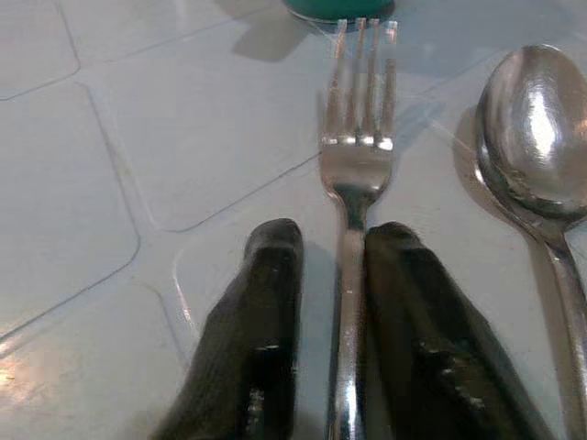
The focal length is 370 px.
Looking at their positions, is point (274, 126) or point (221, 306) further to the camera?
point (274, 126)

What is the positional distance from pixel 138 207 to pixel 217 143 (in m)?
0.04

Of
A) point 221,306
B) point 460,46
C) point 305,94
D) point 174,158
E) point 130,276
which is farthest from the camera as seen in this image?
point 460,46

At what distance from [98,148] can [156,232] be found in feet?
0.15

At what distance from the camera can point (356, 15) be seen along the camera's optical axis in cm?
18.2

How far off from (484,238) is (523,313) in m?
0.02

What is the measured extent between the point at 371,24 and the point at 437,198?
114mm

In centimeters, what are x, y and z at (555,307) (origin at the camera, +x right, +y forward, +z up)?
(6.6, 9.4, -2.3)

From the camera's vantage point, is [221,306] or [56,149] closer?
[221,306]

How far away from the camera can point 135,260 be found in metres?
0.10

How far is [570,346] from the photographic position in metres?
0.09

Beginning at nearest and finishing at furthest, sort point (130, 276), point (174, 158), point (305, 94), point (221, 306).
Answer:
point (221, 306), point (130, 276), point (174, 158), point (305, 94)

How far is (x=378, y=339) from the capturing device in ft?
0.29

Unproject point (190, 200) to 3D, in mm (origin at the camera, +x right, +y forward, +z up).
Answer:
(-32, 118, 5)

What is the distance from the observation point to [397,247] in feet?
0.28

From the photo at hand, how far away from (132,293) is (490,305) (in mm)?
92

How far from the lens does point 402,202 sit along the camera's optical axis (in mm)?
116

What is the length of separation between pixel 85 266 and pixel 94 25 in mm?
150

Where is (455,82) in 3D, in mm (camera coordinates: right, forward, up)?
(68, 157, 56)

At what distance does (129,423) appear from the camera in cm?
8.0

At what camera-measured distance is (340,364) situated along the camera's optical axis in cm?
8.8

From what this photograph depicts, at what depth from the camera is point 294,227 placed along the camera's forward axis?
10.5 centimetres
